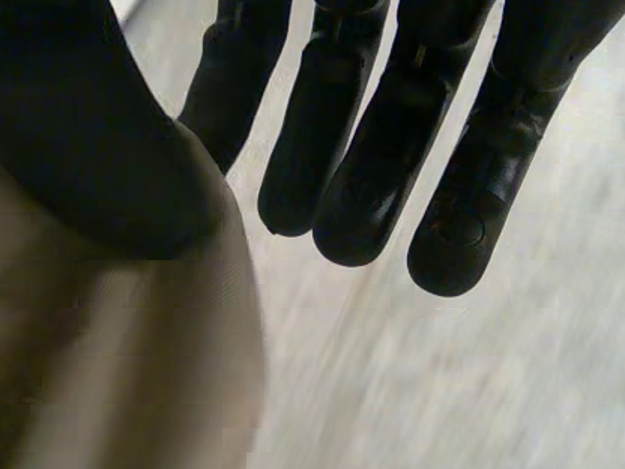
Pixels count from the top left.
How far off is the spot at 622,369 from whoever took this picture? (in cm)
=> The camera is 55.3 cm from the spot at 622,369.
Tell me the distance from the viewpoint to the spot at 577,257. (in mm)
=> That's 623 mm.
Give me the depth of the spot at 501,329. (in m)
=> Roughly 0.598 m from the viewpoint.
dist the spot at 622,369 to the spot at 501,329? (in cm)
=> Roughly 11.0 cm in a straight line.
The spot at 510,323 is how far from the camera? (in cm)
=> Its depth is about 60.0 cm.
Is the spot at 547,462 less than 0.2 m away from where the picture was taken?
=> No.
